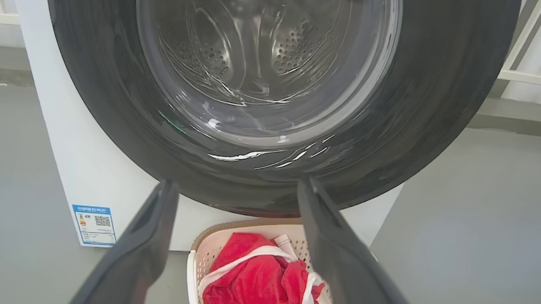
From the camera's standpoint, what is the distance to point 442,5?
0.373 m

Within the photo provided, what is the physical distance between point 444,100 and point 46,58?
1.732 feet

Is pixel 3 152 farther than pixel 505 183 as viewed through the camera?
No

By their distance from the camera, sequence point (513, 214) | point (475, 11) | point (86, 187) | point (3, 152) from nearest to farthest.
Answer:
point (475, 11), point (86, 187), point (3, 152), point (513, 214)

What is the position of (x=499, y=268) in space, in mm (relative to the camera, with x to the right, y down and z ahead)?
(569, 292, 787)

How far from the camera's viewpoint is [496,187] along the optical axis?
1115mm

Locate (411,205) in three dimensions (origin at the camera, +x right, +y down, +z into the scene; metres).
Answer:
(0.407, 0.155, 0.918)

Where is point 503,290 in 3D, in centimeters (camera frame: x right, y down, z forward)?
(54.2, 32.4, 73.4)

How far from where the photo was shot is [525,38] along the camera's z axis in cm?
137.9

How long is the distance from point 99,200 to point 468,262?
2.813 ft

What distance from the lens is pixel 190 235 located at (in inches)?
22.52

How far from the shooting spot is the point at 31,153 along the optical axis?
28.18 inches

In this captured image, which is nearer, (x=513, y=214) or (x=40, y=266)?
(x=40, y=266)

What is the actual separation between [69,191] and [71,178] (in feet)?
0.100

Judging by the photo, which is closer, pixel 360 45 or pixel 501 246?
pixel 360 45

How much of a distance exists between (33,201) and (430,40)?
78.3 centimetres

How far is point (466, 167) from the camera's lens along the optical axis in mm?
1186

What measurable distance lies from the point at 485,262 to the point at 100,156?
3.012 feet

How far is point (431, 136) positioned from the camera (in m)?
0.443

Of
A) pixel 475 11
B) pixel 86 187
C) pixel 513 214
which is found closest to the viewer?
pixel 475 11

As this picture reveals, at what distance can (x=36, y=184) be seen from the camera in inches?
25.29

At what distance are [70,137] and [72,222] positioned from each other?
0.811 ft

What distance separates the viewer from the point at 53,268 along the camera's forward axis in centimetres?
50.6
